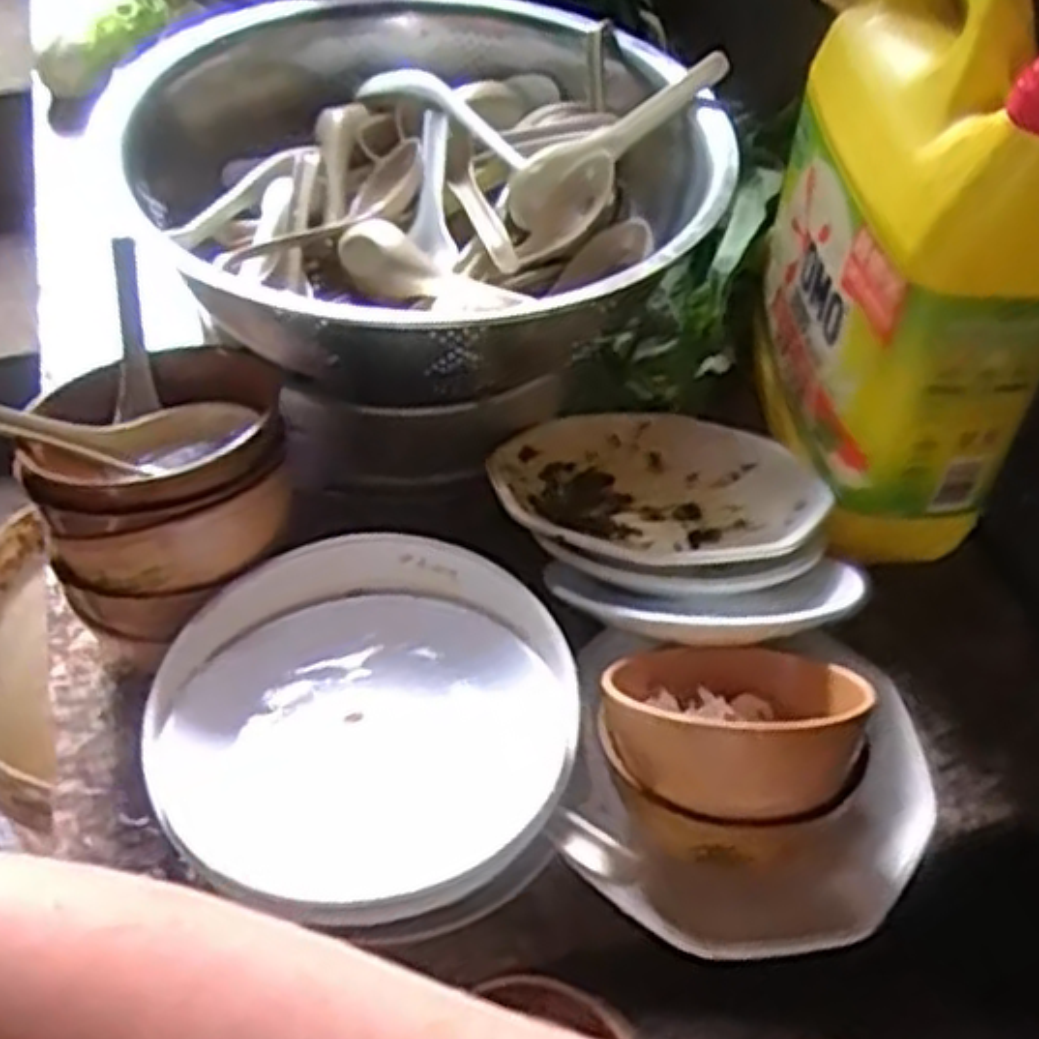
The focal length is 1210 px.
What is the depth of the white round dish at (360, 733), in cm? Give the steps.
Opposite edges: (141, 733), (580, 733)
Real size ≈ 18.8 cm
Apparent size = 580 − 141 = 439 px
Distance from the camera = focal length × real size ÷ apparent size = 1210 × 18.8 ÷ 439 = 51.8 cm
